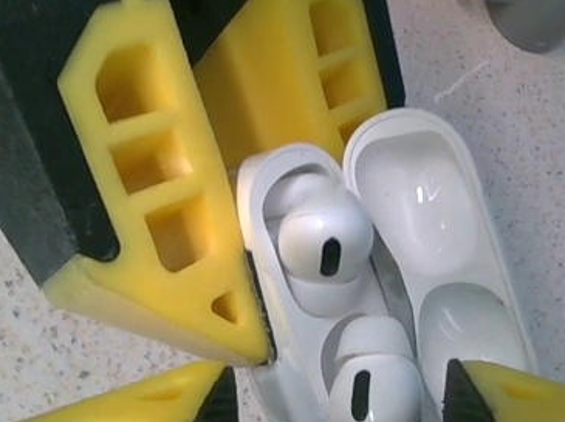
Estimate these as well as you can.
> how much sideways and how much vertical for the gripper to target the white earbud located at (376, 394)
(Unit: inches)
0.2 right; 0.0 down
